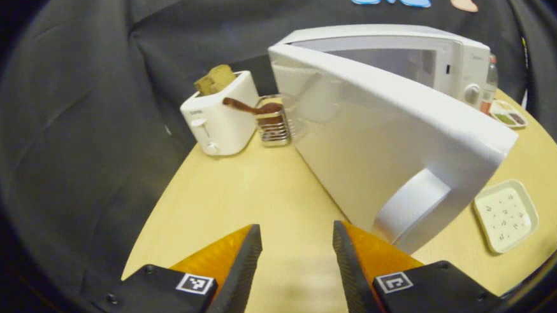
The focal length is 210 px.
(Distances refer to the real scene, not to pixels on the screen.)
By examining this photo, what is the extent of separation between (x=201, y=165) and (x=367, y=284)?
1.682 feet

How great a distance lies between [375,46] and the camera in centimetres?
27.0

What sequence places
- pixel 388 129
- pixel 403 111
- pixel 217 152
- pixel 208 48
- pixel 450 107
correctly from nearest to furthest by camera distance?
pixel 450 107 < pixel 403 111 < pixel 388 129 < pixel 217 152 < pixel 208 48

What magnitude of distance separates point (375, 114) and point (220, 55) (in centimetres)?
77.4

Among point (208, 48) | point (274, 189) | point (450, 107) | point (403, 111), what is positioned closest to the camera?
point (450, 107)

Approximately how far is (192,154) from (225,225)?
304mm

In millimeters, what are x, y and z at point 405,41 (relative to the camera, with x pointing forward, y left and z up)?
(248, -220, 226)

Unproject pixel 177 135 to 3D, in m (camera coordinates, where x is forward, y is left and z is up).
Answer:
(0.894, 0.491, 0.104)

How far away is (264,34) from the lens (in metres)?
0.647

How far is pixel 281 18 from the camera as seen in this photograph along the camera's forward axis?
1.971 feet

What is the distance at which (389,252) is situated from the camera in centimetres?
9.1

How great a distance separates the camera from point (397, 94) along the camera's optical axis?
0.348 ft

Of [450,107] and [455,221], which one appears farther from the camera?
[455,221]

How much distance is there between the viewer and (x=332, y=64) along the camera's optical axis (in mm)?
173

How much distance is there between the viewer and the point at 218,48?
68.0 cm

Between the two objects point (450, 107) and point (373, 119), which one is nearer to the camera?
point (450, 107)

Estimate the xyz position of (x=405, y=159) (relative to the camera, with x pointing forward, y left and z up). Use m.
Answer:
(0.118, -0.086, -0.004)

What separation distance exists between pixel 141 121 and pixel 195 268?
0.839 m

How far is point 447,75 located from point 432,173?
34.5 centimetres

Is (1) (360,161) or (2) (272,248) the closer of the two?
(1) (360,161)

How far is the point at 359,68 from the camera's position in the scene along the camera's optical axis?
0.151 m

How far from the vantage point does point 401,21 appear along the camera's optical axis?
0.532 m

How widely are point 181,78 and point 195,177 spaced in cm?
55.5
